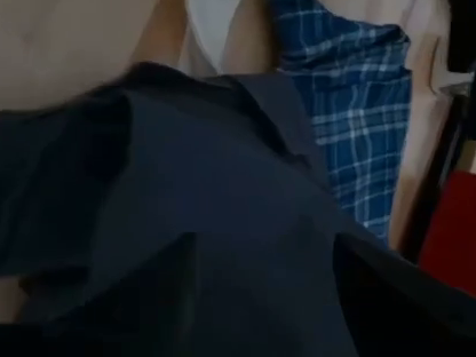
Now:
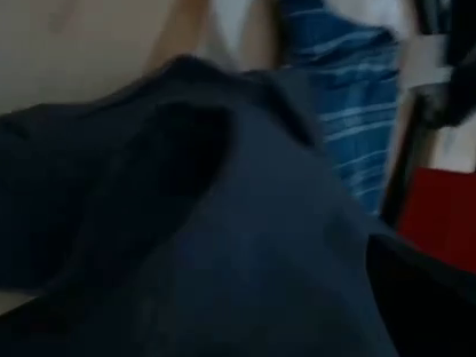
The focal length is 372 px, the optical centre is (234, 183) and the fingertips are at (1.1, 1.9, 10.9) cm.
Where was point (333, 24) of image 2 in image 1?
[327, 25]
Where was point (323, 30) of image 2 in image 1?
[315, 31]
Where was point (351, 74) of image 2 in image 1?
[352, 76]
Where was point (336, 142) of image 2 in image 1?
[333, 145]
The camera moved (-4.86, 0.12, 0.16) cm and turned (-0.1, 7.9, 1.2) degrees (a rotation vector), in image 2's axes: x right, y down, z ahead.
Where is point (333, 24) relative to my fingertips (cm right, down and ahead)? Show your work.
Match in image 1: (327, 25)
Lens distortion: small
Without the rotation = (327, 25) rotated by (0.1, -7.9, -1.2) degrees = (271, 27)
Shift in x = 271 - 333 = -62 px
Pixels from centre = 271 - 234 = 37 px
Depth = (focal length · move right - pixels from centre · move ahead) / shift = (372 · (-4.86) - 37 · 0.16) / (-62) = (-1807.92 - 5.92) / (-62) = -1813.84 / (-62) = 29.3 cm
Right of the camera ≈ 7.9 cm
Down from the camera ≈ -12.7 cm
Offset = (right, down, depth) - fingertips = (7.9, -12.7, 29.3) - (1.1, 1.9, 10.9) = (6.8, -14.6, 18.4) cm
If I closed now, would that point be between the fingertips? no
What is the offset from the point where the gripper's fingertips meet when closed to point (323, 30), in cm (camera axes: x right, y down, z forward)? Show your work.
Match in image 1: (315, 31)
Lens distortion: small
Without the rotation = (315, 31) rotated by (0.1, -7.9, -1.2) degrees = (259, 32)
Shift in x = 259 - 323 = -64 px
Pixels from centre = 259 - 234 = 25 px
Depth = (focal length · move right - pixels from centre · move ahead) / shift = (372 · (-4.86) - 25 · 0.16) / (-64) = (-1807.92 - 4) / (-64) = -1811.92 / (-64) = 28.3 cm
Right of the camera ≈ 6.8 cm
Down from the camera ≈ -11.8 cm
Offset = (right, down, depth) - fingertips = (6.8, -11.8, 28.3) - (1.1, 1.9, 10.9) = (5.7, -13.7, 17.4) cm
If I closed now, would that point be between the fingertips? no
